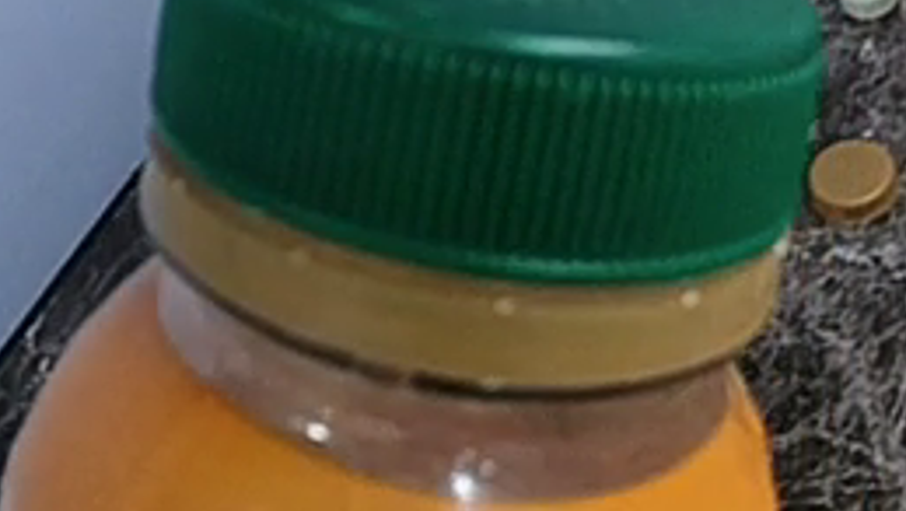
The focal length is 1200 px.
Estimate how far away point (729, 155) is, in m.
0.057
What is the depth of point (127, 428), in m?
0.070
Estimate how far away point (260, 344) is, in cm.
6.5
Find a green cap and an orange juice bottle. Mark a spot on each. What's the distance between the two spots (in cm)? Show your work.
Green cap: pixel (446, 78), depth ≈ 5.6 cm
Orange juice bottle: pixel (390, 498), depth ≈ 6.2 cm
Offset across the image ≈ 2.2 cm
Depth offset = 6.2 - 5.6 = 0.6 cm
Distance = sqrt(offset across the image^2 + depth offset^2) = sqrt(2.2^2 + 0.6^2) = 2.3 cm
